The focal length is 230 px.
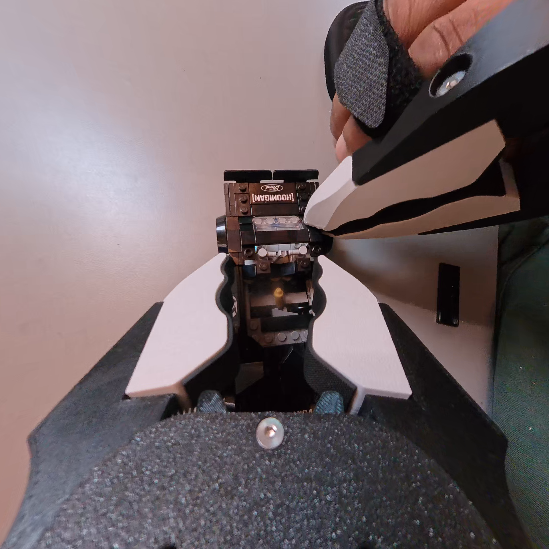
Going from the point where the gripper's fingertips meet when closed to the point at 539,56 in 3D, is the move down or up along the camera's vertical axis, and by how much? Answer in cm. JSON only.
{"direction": "up", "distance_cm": 3.3}

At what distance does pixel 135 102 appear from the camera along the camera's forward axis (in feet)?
0.60

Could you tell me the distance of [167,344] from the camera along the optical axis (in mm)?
73

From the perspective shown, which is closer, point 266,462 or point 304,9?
point 266,462

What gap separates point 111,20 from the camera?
19.4 cm

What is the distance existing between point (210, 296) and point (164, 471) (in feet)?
0.19

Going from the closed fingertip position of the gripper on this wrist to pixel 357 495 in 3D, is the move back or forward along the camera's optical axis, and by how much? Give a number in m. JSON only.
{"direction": "back", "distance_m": 0.103}

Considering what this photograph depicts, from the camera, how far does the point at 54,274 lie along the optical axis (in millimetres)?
151

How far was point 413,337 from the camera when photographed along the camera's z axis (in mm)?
77

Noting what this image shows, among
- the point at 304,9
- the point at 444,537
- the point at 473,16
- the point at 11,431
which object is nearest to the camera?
the point at 444,537

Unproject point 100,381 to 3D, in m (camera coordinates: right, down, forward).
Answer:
(-0.047, 0.029, 0.062)

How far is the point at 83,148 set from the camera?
0.17m

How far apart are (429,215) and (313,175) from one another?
0.08 m

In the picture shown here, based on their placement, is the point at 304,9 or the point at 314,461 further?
the point at 304,9

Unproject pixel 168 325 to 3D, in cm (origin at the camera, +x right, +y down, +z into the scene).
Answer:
(-3.6, 1.8, 7.9)

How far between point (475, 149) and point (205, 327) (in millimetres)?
100

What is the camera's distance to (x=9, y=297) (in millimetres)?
145

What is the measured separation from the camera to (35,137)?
0.548ft

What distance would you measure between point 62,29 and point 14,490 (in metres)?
0.32

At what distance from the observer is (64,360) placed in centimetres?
14.2

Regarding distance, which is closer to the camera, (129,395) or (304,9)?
(129,395)

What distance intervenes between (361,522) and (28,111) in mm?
286

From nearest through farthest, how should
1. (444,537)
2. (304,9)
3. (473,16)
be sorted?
(444,537) → (473,16) → (304,9)

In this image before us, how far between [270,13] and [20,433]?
0.38m

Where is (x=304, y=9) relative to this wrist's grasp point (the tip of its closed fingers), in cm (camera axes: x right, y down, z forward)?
(3.0, -24.9, 8.0)

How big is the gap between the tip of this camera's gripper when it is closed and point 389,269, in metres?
0.10

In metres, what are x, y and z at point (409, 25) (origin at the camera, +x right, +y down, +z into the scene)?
(0.039, -0.072, 0.067)
